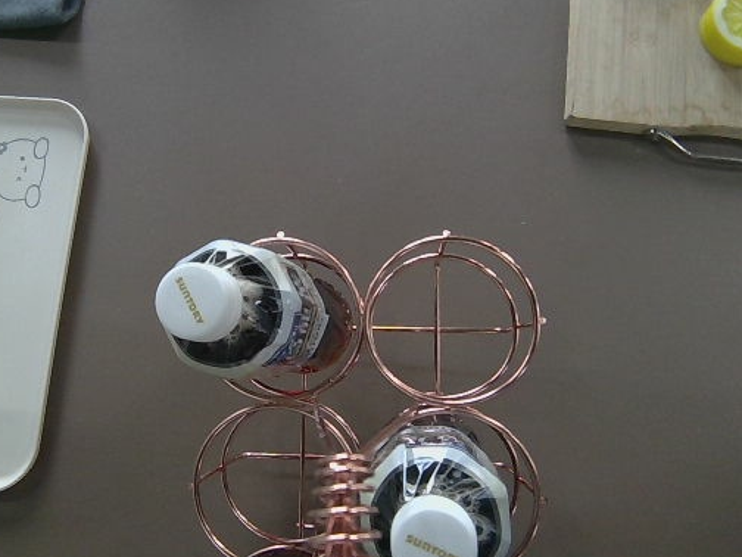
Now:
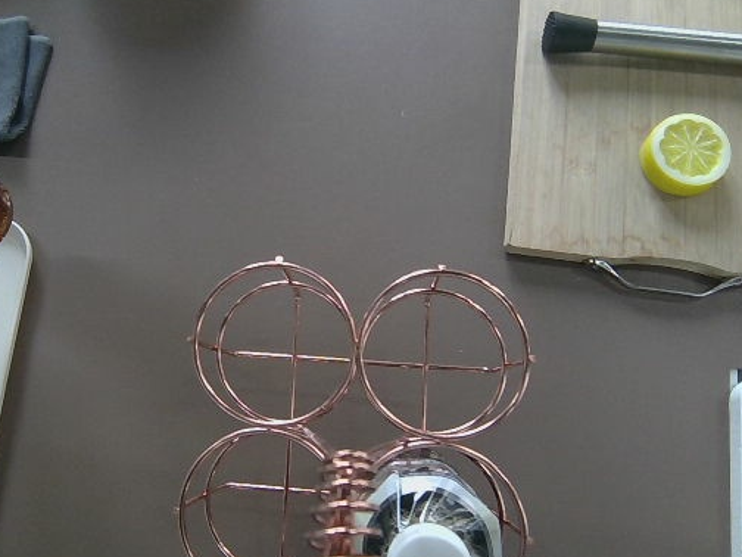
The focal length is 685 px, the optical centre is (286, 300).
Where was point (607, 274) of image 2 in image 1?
[668, 145]
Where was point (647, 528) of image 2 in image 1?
[712, 388]
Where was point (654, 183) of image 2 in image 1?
[713, 53]
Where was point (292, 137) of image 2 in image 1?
[346, 18]
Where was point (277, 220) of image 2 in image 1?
[334, 99]
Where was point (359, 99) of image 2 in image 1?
out of view
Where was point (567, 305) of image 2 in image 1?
[629, 176]
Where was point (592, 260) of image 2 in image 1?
[653, 130]
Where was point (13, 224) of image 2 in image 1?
[70, 107]
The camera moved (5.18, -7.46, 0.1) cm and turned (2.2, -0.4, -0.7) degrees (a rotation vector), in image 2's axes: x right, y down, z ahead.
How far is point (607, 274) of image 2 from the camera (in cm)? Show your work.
Match in image 1: (668, 145)
Lens distortion: small
Without the rotation = (668, 145) rotated by (-2.2, 0.4, 0.7) degrees = (673, 177)
Disparity in y = 177 − 274 = -97 px
Pixels from centre = 177 − 300 = -123 px
Depth = (focal length × move down − pixels from centre × move ahead) / disparity = (685 × (-7.46) − (-123) × 0.1) / (-97) = (-5110.1 − (-12.3)) / (-97) = -5097.8 / (-97) = 52.6 cm
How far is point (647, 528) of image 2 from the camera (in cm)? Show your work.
Match in image 1: (712, 388)
Lens distortion: small
Without the rotation = (712, 388) rotated by (-2.2, 0.4, 0.7) degrees = (720, 421)
Disparity in y = 421 − 528 = -107 px
Pixels from centre = 421 − 300 = 121 px
Depth = (focal length × move down − pixels from centre × move ahead) / disparity = (685 × (-7.46) − 121 × 0.1) / (-107) = (-5110.1 − 12.1) / (-107) = -5122.2 / (-107) = 47.9 cm
